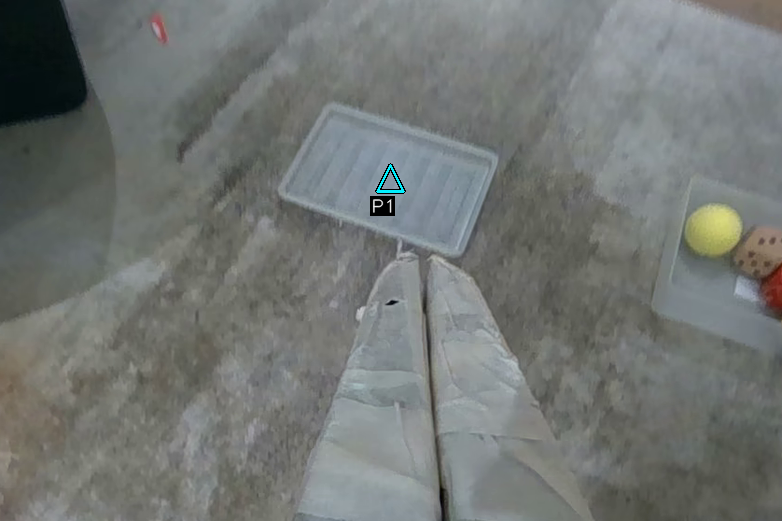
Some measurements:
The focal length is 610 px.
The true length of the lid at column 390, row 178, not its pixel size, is 0.273 m.
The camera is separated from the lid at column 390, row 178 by 0.858 m.
